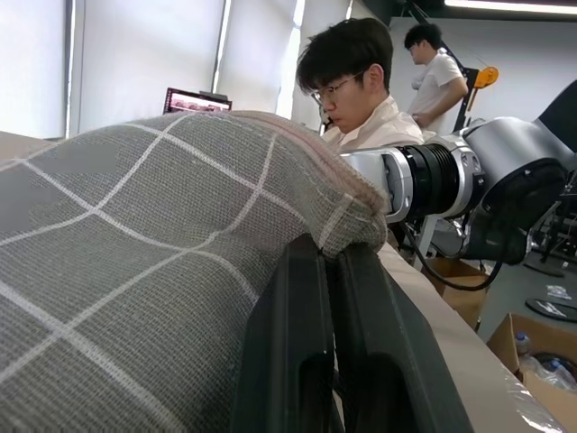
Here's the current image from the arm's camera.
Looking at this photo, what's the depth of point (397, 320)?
It's 0.064 meters away.
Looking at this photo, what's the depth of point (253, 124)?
It's 0.113 meters away.
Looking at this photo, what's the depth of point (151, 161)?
It's 0.110 meters away.
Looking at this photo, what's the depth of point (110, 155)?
It's 0.113 meters away.
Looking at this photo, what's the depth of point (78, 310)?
It's 0.072 meters away.
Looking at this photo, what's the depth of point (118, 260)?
It's 0.087 meters away.
